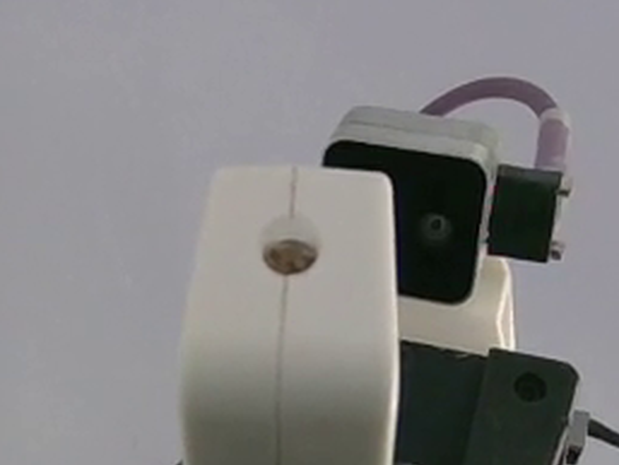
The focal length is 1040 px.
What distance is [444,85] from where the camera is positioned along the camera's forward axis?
0.813 metres

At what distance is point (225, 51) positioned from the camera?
82.1 centimetres

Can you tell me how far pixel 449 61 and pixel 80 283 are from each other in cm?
33.7

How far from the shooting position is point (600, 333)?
0.818 m

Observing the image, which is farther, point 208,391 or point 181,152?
point 181,152

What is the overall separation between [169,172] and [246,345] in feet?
2.432

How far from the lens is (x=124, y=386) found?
0.835 meters

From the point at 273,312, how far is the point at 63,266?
2.493ft

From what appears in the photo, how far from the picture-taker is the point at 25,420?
2.749ft

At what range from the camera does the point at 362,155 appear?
256mm

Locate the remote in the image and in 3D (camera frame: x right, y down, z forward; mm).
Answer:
(287, 389), at (-2, 14, 94)

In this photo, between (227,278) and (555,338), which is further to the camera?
(555,338)

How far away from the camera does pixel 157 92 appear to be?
2.705 ft

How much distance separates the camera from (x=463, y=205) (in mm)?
252

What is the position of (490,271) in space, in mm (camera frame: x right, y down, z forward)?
(46, 10, 266)

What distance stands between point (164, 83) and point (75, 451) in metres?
0.305

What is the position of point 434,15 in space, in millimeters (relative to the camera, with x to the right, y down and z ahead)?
(96, -163, 813)
